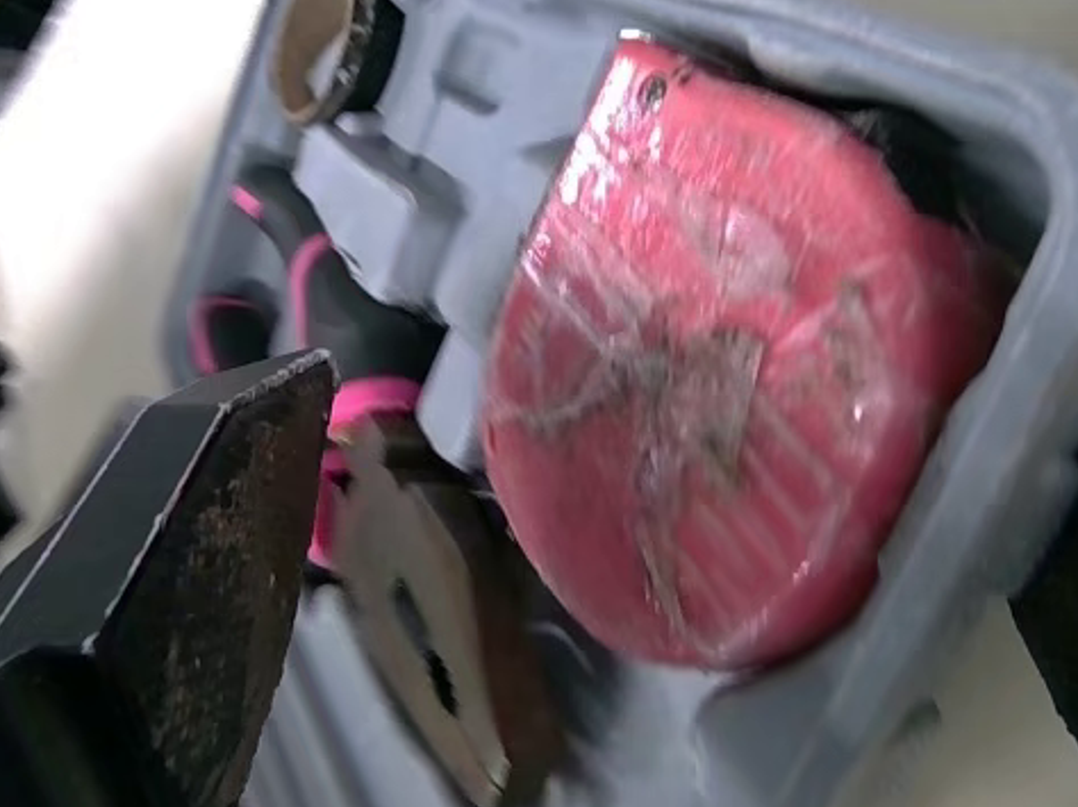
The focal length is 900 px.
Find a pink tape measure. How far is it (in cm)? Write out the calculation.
Pixel: (735, 392)
Endpoints: (598, 639), (837, 123)
Apparent span = sqrt((837 - 598)^2 + (639 - 123)^2) = 569 px
True span: about 5.8 cm
Depth = focal length * true span / apparent span = 900 * 5.8 / 569 = 9.2 cm
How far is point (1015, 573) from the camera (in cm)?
7.6
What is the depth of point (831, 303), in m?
0.080
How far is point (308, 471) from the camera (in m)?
0.097
